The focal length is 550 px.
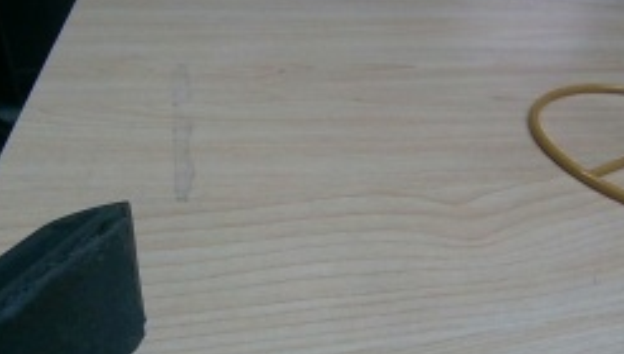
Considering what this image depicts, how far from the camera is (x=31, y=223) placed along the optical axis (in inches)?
8.87

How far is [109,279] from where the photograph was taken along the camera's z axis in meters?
0.081

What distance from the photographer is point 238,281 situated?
0.200 m

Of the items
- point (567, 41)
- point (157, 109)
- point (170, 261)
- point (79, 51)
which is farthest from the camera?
point (567, 41)

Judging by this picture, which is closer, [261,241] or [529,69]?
[261,241]

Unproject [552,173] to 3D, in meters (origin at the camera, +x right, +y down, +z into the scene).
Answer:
(0.124, -0.002, 0.274)

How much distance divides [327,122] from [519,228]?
0.123 meters

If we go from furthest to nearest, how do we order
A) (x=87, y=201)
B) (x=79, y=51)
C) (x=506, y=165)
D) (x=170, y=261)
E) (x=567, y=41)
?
1. (x=567, y=41)
2. (x=79, y=51)
3. (x=506, y=165)
4. (x=87, y=201)
5. (x=170, y=261)

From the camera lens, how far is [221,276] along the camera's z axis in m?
0.203

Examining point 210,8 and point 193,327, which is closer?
point 193,327

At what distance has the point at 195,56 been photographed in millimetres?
378

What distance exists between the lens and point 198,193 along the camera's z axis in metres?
0.247

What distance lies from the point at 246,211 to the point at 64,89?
0.158 metres

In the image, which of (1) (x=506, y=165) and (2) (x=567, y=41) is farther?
(2) (x=567, y=41)

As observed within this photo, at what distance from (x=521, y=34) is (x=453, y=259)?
1.039 ft

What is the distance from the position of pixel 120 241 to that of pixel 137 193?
0.553 ft

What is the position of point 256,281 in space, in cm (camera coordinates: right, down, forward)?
(-2.0, 3.8, 20.1)

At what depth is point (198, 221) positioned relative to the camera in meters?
0.231

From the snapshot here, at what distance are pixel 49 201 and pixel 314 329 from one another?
0.429ft

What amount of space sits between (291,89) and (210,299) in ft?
0.590

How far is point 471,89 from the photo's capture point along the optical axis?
35.8cm

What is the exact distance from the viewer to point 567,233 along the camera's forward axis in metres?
0.231

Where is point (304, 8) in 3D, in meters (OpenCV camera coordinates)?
(-0.006, -0.144, 0.482)
